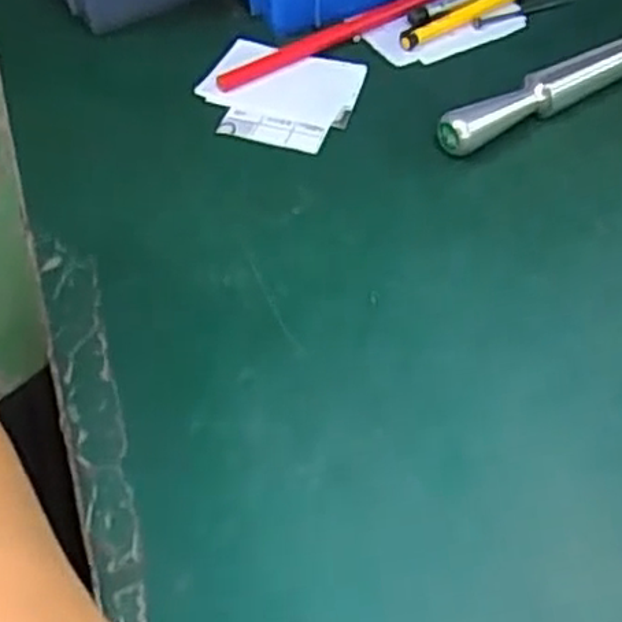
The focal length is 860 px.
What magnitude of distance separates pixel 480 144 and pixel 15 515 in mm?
272

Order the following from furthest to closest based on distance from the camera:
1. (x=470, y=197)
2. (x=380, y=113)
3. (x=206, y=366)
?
(x=380, y=113), (x=470, y=197), (x=206, y=366)

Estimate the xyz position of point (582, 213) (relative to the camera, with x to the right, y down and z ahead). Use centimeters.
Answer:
(12.9, -4.6, 39.7)

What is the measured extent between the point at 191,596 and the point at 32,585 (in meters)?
0.068

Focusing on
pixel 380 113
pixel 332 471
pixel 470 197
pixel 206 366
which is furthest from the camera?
pixel 380 113

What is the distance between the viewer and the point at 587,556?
298mm

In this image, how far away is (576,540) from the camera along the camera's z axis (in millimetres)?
303

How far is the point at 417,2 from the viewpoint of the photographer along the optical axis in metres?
0.489

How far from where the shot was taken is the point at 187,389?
13.59 inches

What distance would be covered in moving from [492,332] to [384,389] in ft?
0.179

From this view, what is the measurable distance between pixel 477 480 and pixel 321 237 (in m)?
0.133

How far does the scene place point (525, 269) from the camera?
378mm

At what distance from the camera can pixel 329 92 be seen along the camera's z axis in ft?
1.484

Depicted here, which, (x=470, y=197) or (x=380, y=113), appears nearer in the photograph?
(x=470, y=197)

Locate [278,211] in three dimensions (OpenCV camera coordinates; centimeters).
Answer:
(-1.5, -4.7, 40.4)

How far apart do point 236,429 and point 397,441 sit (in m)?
0.061

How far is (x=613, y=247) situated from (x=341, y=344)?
135mm

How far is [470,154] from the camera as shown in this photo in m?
0.420

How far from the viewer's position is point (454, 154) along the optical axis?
1.373 feet

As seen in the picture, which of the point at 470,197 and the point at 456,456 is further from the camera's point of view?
the point at 470,197

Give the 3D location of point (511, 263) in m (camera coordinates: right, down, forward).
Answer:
(0.090, -0.021, 0.379)

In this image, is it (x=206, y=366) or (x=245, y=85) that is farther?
(x=245, y=85)

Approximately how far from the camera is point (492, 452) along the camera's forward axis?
0.324 meters
